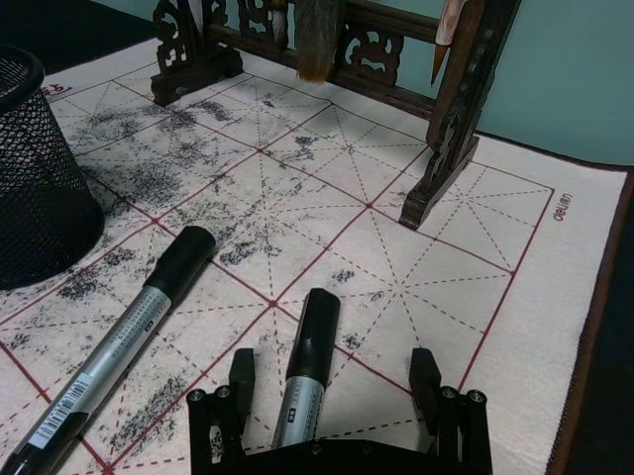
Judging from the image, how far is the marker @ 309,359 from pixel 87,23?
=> ~0.516 m
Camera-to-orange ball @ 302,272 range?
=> not in frame
